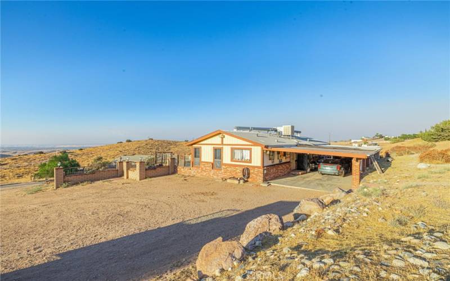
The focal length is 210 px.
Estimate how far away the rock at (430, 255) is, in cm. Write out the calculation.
Edge pixels: (422, 255), (437, 255)
True size: about 21.2 cm
Apparent size = 437 - 422 = 15 px
Distance from the camera = focal length * true size / apparent size = 210 * 21.2 / 15 = 296.8 cm
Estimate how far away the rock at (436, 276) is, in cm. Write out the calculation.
Edge pixels: (428, 277), (444, 277)
True size: about 19.4 cm
Apparent size = 444 - 428 = 16 px
Distance from the camera = focal length * true size / apparent size = 210 * 19.4 / 16 = 254.6 cm
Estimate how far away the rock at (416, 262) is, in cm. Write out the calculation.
Edge pixels: (407, 259), (429, 264)
True size: about 30.3 cm
Apparent size = sqrt((429 - 407)^2 + (264 - 259)^2) = 23 px
Distance from the camera = focal length * true size / apparent size = 210 * 30.3 / 23 = 276.7 cm
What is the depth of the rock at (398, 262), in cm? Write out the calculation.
Edge pixels: (391, 261), (405, 264)
True size: about 18.9 cm
Apparent size = sqrt((405 - 391)^2 + (264 - 261)^2) = 14 px
Distance from the camera = focal length * true size / apparent size = 210 * 18.9 / 14 = 283.5 cm
